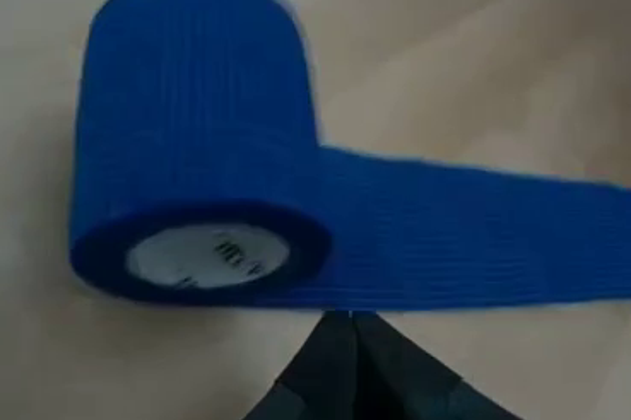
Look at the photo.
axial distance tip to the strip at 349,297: 1.6 inches.
